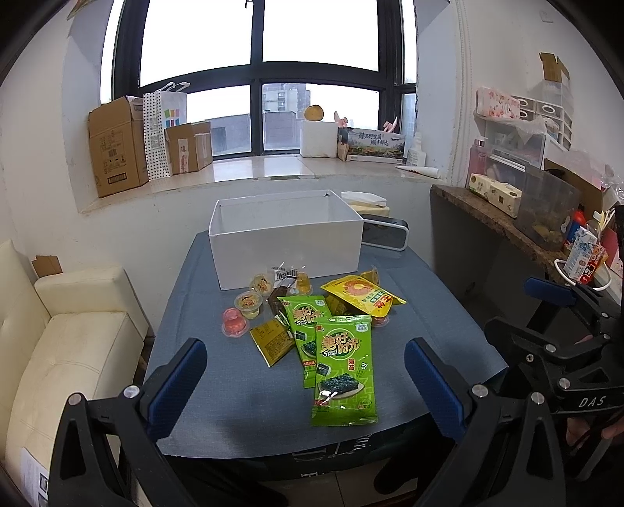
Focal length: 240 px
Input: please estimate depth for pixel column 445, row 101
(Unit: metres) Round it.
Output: 0.67 m
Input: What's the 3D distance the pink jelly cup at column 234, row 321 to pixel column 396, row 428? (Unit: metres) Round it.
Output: 0.28 m
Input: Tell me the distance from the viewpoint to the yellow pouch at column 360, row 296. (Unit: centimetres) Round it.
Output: 36 cm
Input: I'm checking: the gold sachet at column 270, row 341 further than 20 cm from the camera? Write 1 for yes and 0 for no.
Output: 1
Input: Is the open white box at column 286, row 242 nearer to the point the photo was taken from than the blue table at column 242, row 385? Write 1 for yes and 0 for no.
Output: 0
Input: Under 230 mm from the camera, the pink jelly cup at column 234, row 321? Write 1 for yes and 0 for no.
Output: 0
